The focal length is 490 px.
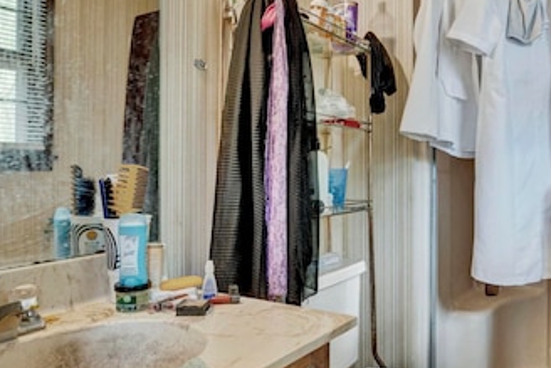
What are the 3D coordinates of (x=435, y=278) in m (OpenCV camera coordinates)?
(0.66, 0.39, 1.96)

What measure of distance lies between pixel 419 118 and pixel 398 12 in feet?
1.74

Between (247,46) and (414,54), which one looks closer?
(247,46)

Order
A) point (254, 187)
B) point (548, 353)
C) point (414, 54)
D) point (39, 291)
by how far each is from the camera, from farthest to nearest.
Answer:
point (548, 353) → point (414, 54) → point (254, 187) → point (39, 291)

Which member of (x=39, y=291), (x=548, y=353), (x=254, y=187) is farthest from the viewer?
(x=548, y=353)

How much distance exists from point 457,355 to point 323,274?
92cm

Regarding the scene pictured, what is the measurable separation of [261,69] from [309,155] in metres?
0.27

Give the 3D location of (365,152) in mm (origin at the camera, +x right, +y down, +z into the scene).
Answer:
(380, -134, 1999)

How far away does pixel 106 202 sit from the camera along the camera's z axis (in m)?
1.20

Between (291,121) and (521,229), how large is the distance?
1.03m

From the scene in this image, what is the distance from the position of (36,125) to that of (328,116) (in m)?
0.87

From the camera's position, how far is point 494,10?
1668 mm

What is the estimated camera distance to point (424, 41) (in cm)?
177

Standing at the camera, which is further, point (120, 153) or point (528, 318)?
point (528, 318)

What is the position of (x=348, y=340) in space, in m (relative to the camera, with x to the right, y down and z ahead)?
(0.25, 0.50, 1.61)

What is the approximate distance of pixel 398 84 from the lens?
1.97m

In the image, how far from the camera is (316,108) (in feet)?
5.10

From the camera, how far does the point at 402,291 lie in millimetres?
1992

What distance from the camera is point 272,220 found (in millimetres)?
1301

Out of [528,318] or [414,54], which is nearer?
[414,54]

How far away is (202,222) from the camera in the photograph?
56.1 inches

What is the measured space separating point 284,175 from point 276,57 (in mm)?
314

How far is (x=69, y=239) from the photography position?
1150 millimetres
